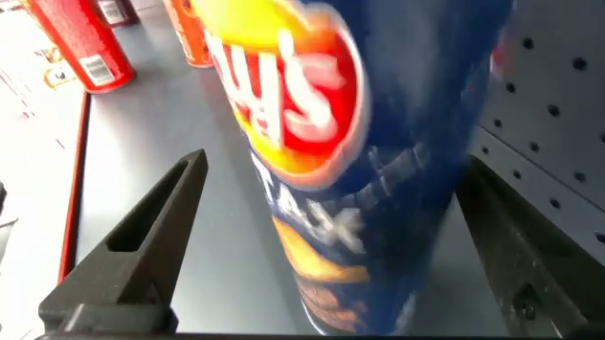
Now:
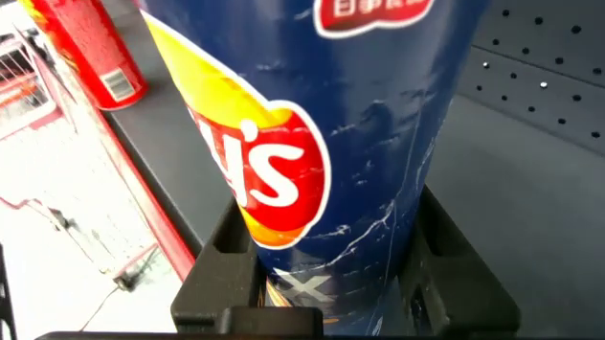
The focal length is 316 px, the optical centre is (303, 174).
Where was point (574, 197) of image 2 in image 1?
[467, 295]
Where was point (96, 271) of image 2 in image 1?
hidden
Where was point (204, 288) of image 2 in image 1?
on the gripper
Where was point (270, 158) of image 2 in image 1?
moved
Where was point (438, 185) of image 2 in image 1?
hidden
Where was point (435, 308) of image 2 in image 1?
on the gripper
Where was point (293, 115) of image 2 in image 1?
moved
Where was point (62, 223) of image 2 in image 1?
hidden
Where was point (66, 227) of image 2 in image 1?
hidden
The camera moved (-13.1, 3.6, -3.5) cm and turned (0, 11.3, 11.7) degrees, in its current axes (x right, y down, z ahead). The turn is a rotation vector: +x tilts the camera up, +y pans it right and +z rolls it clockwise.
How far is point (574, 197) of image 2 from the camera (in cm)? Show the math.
Match in image 1: (467, 295)
Lens distortion: small
With the camera's turn undone = (467, 295) rotated by (0, -11.3, -11.7) degrees = (413, 258)
Parallax in x = 413 − 574 = -161 px
Pixels from centre = 413 − 303 = 110 px
Depth = (focal length × move right − pixels from centre × move ahead) / parallax = (316 × (-13.1) − 110 × (-3.5)) / (-161) = (-4139.6 − (-385)) / (-161) = -3754.6 / (-161) = 23.3 cm
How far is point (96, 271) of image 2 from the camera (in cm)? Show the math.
Match in image 1: hidden, so can't triangulate
Depth by eye ≈ 126.1 cm
